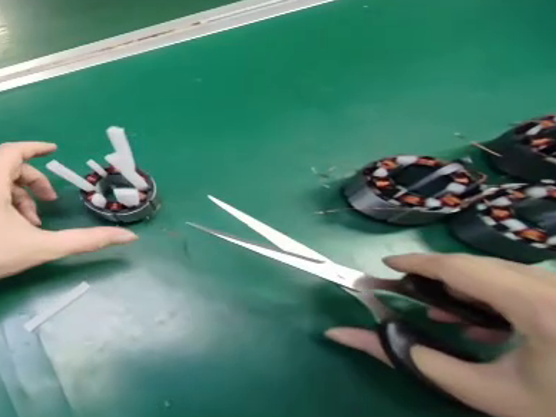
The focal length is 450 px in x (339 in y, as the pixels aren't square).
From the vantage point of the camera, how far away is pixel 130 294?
0.342 meters

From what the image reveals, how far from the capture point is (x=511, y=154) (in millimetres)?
431

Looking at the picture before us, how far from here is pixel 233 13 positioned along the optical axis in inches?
19.05

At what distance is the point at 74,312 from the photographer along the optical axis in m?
0.326

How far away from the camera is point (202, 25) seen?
0.478 metres

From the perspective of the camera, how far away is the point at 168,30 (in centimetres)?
47.4

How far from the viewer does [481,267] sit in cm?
31.5

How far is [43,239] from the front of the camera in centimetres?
26.5

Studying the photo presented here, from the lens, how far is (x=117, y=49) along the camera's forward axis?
0.448m
